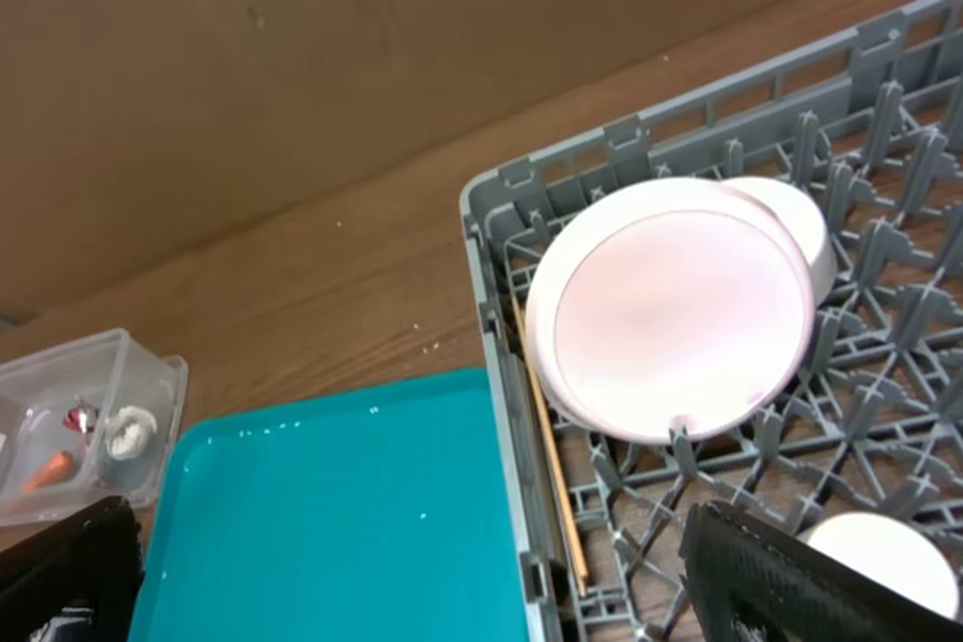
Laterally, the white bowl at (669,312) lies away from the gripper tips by 161 mm to the right.
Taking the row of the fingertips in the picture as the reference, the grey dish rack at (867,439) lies above it.
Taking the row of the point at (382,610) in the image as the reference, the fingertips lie above it.
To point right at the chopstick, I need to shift 118 mm to the right and 258 mm down.
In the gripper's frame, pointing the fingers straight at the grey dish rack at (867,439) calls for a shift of 301 mm to the right and 160 mm down.
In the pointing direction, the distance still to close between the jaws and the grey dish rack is 244 mm.
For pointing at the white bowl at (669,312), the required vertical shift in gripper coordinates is down.
